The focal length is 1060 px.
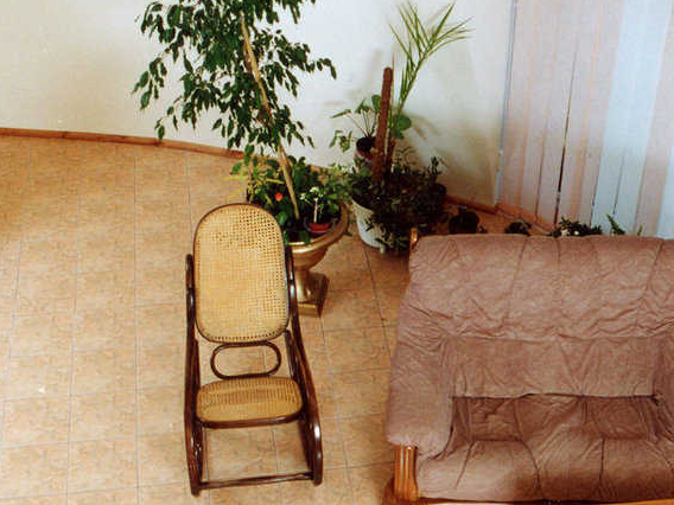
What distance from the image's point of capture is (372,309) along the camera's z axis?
20.9ft

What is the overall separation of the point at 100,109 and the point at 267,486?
3.47m

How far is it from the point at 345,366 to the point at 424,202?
1148 millimetres

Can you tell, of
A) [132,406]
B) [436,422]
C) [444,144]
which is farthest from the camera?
[444,144]

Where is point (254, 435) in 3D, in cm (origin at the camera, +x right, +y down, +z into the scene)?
(-42, 95, 559)

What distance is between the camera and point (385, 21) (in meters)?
6.57

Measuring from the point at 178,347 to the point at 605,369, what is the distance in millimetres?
2441

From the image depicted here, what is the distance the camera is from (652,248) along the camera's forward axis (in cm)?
504

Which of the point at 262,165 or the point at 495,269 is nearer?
the point at 495,269

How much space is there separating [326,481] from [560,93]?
2.71 meters

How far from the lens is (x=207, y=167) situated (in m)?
7.55

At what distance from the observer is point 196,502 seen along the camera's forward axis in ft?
17.3

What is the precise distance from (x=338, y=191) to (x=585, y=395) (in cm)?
206

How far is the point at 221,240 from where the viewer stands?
545 centimetres

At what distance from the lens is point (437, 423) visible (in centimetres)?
473

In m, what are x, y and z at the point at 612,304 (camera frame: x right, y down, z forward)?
(1.34, 0.25, 5.07)

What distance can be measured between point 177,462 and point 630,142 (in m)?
3.14

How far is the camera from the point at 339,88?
22.9ft

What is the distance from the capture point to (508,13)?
6281mm

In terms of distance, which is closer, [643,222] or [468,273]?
[468,273]

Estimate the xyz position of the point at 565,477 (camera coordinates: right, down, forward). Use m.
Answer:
(1.05, 1.03, 4.80)

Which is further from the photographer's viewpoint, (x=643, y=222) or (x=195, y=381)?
(x=643, y=222)

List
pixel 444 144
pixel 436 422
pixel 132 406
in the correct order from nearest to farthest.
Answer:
pixel 436 422
pixel 132 406
pixel 444 144
